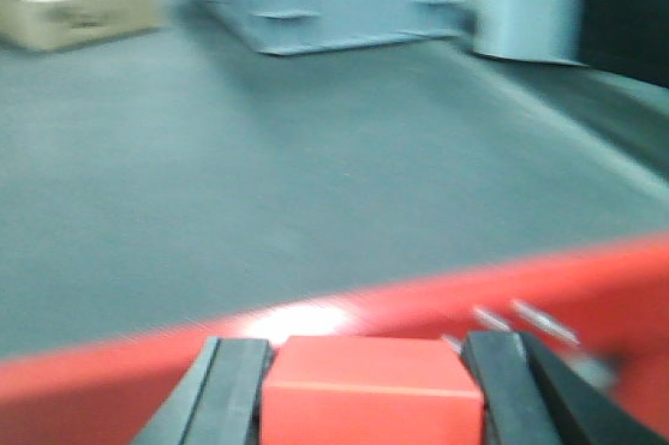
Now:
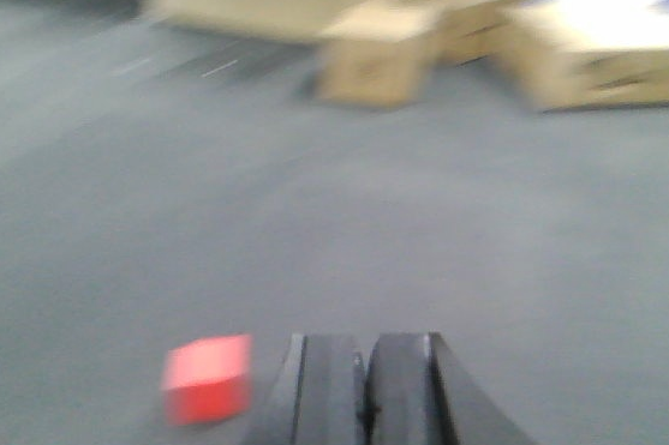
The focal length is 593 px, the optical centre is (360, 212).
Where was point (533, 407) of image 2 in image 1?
[318, 280]
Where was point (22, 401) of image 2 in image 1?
out of view
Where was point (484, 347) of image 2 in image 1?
[280, 251]
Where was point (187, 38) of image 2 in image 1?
out of view
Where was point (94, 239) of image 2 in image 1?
out of view
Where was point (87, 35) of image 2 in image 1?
out of view
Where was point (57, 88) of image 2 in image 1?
out of view
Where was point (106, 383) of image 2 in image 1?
out of view
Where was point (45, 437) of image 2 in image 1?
out of view
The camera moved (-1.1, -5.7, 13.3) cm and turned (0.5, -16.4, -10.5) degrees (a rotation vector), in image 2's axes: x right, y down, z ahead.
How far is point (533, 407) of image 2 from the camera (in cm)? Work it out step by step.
In image 1: (318, 280)
Lens distortion: small
Without the rotation = (318, 280) rotated by (-0.5, 16.4, 10.5) degrees = (476, 293)
Parallax in y = 293 - 407 = -114 px
Pixels from centre = 293 - 212 = 81 px
Depth = (focal length · move down - pixels from centre · move ahead) / parallax = (593 · (-5.7) - 81 · 13.3) / (-114) = (-3380.1 - 1077.3) / (-114) = -4457.4 / (-114) = 39.1 cm
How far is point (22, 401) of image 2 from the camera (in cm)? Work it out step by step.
In image 1: out of view, so can't triangulate
Depth ≈ 39.6 cm
